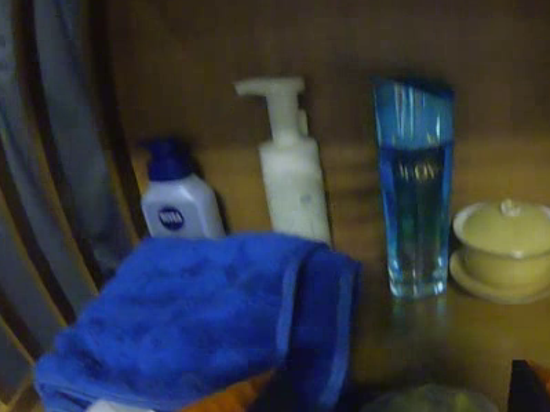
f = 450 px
Judging by eye, the spot at pixel (248, 306) is 238mm from the camera.
Judging by eye, the lidded cup near (512, 245) is 276mm from the camera.
Judging by eye, the spot at pixel (302, 47) is 338mm from the camera.
Judging by eye, the blue bottle near (414, 186) is 295mm from the camera.
